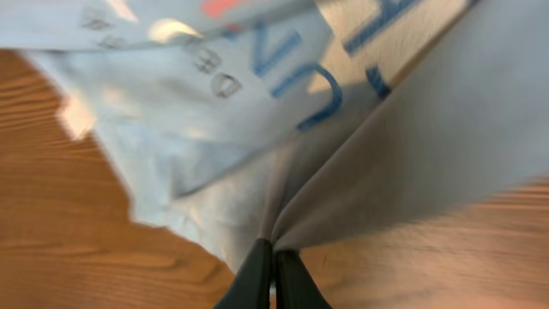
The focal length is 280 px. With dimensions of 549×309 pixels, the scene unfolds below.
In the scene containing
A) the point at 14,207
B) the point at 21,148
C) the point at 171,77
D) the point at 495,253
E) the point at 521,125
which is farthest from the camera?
the point at 14,207

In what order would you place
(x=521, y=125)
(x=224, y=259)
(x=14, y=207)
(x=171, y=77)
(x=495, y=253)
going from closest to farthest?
1. (x=521, y=125)
2. (x=495, y=253)
3. (x=171, y=77)
4. (x=224, y=259)
5. (x=14, y=207)

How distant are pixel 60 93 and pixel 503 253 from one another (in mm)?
314

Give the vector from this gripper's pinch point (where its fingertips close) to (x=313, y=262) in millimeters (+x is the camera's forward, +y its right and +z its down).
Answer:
(83, 25, 35)

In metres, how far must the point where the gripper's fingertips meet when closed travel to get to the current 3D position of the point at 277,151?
0.075

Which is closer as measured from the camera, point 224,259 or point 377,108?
point 377,108

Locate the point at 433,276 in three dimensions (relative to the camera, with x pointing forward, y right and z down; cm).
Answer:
(15.3, 8.7, 6.7)

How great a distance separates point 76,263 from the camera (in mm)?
284

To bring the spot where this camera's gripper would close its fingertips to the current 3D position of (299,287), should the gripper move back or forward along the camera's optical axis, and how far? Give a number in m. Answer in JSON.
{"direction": "back", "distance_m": 0.033}

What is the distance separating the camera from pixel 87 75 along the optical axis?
183 millimetres

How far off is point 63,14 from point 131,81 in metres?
0.061

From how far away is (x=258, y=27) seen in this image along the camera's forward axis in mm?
143

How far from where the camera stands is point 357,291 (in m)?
0.173

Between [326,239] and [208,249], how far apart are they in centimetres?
9.3

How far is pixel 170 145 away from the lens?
0.607 feet

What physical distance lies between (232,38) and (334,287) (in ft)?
0.532

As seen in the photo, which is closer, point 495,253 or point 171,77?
point 495,253

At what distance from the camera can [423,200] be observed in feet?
0.458

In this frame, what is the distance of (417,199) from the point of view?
14.0 cm

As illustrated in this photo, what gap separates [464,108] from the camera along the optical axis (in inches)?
4.75

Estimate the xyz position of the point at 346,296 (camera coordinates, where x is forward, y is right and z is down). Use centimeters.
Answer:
(17.7, 4.5, 9.0)

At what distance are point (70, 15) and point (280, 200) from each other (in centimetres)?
17.6

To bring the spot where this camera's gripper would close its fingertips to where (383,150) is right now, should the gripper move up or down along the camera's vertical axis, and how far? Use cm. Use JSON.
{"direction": "up", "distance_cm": 3.6}

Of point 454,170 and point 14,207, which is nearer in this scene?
point 454,170

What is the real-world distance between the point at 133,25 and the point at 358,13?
0.420ft

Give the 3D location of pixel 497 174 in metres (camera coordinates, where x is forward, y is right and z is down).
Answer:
(0.125, 0.100, 0.009)

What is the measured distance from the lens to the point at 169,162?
0.618 ft
